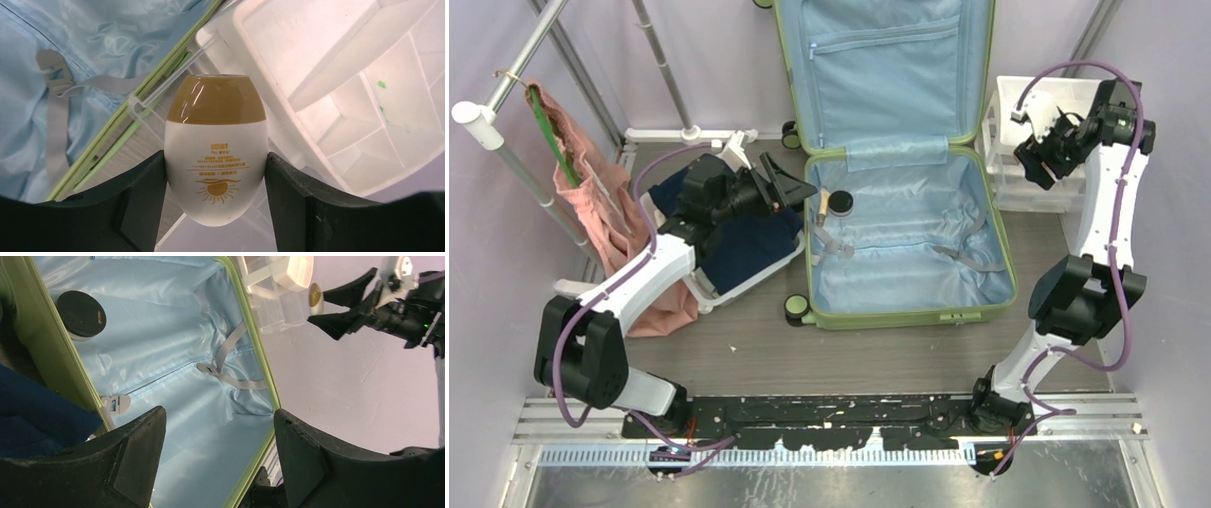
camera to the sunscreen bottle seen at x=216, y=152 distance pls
0.118 m from the camera.

